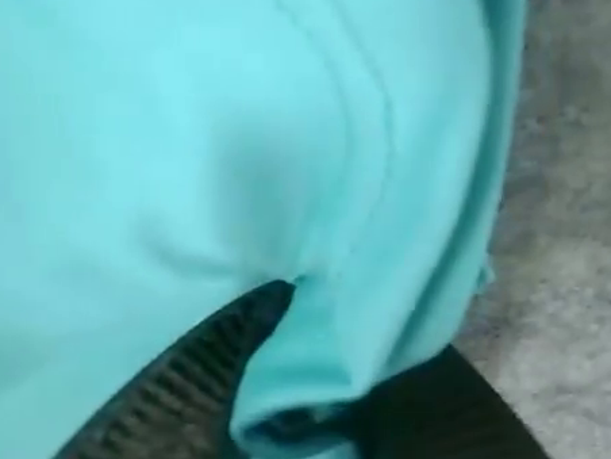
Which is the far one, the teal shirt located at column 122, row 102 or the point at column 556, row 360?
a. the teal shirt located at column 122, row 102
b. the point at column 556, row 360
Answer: b. the point at column 556, row 360
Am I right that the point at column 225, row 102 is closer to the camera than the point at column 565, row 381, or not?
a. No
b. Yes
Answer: b. Yes
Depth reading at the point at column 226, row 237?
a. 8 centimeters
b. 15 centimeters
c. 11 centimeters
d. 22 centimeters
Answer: c. 11 centimeters
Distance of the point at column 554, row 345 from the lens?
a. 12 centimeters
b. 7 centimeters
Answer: a. 12 centimeters
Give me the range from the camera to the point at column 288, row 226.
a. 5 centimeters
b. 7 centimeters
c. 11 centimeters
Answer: c. 11 centimeters
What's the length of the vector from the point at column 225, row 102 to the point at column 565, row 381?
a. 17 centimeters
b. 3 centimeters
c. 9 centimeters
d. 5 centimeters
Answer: c. 9 centimeters
